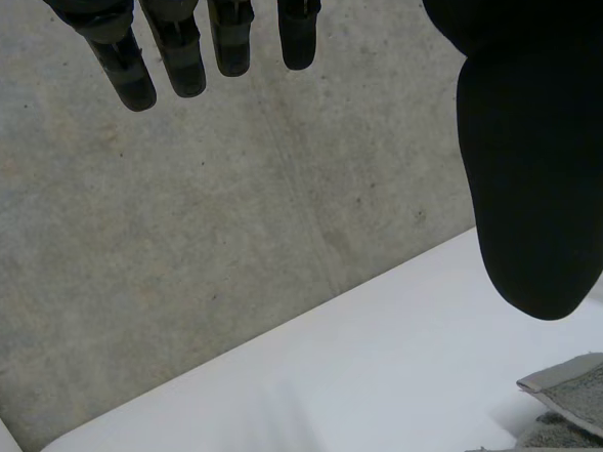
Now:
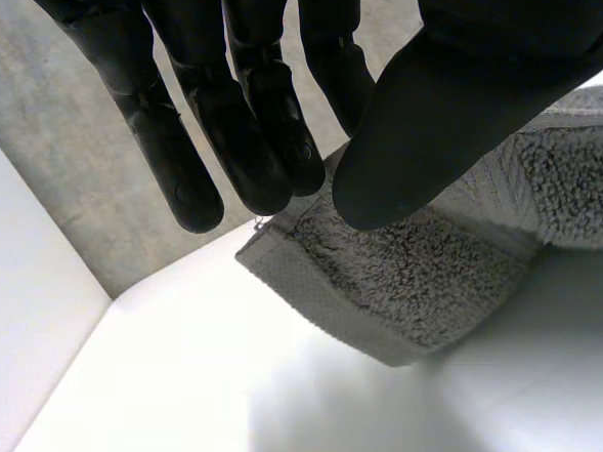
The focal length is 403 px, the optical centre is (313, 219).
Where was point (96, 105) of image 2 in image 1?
[40, 265]
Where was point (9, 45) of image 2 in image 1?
out of view
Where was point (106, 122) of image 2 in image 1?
[48, 281]
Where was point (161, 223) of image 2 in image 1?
[92, 377]
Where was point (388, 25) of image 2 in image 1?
[327, 201]
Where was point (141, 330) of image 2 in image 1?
out of view
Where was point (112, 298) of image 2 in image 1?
out of view
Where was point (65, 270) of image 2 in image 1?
out of view
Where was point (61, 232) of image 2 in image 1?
out of view
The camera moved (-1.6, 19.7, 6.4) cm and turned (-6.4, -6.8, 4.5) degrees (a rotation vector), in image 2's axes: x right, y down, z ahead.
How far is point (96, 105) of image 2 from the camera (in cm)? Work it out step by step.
Same point in image 1: (40, 265)
Lens distortion: small
Corrected for the turn = (40, 265) rotated by (6.4, 6.8, -4.5) degrees = (109, 236)
Disparity in y = 236 − 105 = 131 px
Pixels from centre = 236 − 219 = 17 px
Depth = (focal length × move down − pixels from centre × move ahead) / disparity = (403 × 19.7 − 17 × 6.4) / 131 = (7939.1 − 108.8) / 131 = 7830.3 / 131 = 59.8 cm
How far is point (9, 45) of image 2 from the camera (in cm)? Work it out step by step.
Same point in image 1: out of view, so can't triangulate
Estimated depth ≈ 55.1 cm
